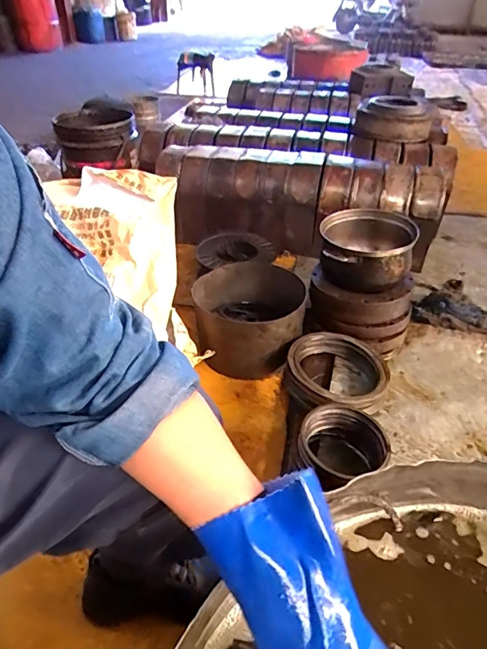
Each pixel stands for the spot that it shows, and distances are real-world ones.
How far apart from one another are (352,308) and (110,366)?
760 millimetres

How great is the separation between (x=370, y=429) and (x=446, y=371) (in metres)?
0.336

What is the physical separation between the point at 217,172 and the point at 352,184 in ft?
1.509

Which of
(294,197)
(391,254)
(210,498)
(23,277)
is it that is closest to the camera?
(23,277)

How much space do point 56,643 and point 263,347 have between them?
1.993 feet

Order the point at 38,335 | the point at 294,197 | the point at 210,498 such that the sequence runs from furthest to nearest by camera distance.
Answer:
the point at 294,197 > the point at 210,498 > the point at 38,335

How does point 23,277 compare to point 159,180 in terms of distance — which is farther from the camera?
point 159,180

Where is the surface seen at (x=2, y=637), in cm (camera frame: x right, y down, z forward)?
(-34.4, 44.7, 63.9)

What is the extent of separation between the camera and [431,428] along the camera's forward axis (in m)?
0.925

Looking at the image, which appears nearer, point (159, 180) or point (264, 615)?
point (264, 615)

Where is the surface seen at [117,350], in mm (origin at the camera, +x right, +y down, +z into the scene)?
(-93, 19, 329)

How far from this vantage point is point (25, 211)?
0.842 ft

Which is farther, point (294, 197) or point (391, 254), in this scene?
point (294, 197)

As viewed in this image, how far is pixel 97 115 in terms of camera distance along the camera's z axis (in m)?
1.826

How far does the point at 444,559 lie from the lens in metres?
0.445

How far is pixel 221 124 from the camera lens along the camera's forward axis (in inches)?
74.87

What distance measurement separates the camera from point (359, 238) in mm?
1115

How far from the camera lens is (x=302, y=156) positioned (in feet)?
5.006

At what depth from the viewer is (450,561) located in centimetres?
44.5

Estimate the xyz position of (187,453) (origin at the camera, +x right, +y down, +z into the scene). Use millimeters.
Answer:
(-43, 98, 341)

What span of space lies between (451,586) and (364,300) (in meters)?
0.644

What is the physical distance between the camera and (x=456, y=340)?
43.12 inches

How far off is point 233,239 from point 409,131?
86.3 centimetres
